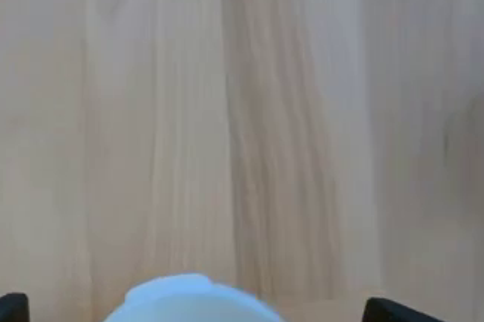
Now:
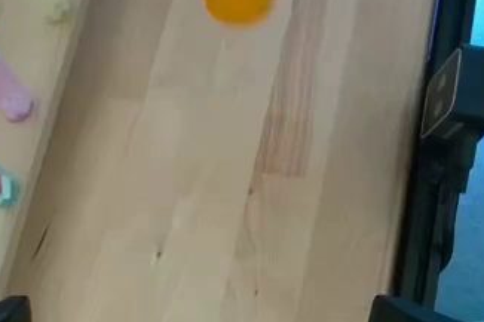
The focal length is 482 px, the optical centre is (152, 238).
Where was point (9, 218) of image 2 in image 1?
out of view
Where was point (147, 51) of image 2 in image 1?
out of view
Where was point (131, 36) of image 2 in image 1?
out of view
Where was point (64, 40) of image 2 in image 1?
out of view
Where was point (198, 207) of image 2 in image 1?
out of view
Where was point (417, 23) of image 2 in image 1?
out of view
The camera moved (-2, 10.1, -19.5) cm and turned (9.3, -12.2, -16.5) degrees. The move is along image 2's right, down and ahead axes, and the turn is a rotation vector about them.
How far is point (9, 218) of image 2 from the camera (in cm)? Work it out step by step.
Match in image 1: out of view, so can't triangulate
Estimated depth: about 31.1 cm
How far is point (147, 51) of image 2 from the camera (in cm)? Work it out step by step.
Match in image 1: out of view, so can't triangulate
Estimated depth: about 37.9 cm
